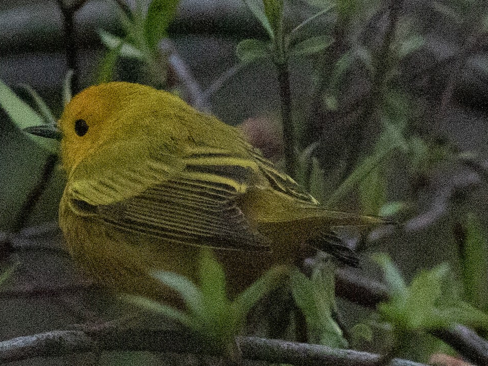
Please report the distance between the lens and the plant stem at pixel (287, 117).
0.327 m.
Work out how long the green leaf at pixel (359, 176) is.
0.029 m.
0.1 m of clearance, enough for the bird at pixel (177, 195)? True or false?
True.
